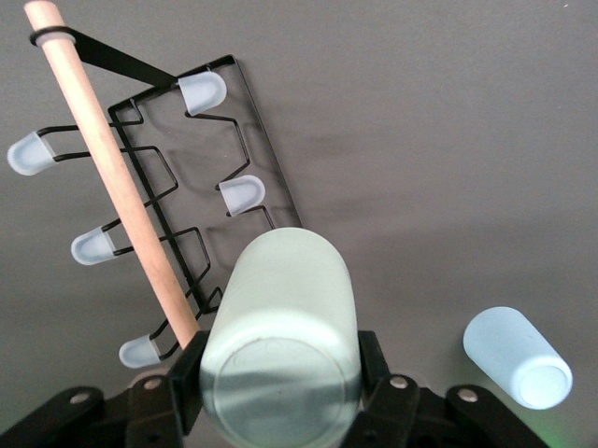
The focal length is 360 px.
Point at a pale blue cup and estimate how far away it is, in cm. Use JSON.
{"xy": [516, 357], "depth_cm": 33.2}
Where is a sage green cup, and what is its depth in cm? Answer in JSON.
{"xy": [281, 346], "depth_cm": 11.7}
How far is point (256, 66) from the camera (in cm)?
34.0
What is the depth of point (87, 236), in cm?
21.4
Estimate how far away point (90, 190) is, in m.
0.362
